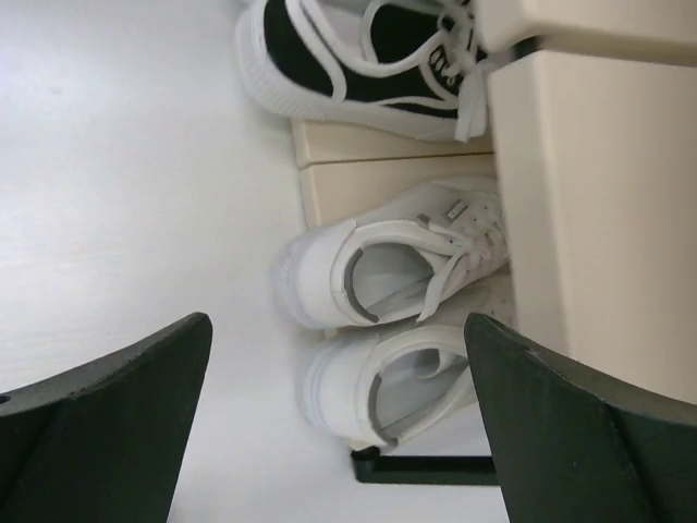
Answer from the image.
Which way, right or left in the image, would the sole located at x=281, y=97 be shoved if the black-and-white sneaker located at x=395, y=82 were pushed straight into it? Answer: Left.
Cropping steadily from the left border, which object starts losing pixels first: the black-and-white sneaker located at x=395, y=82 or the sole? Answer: The sole.
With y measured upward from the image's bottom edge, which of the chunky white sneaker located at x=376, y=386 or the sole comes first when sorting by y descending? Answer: The sole.
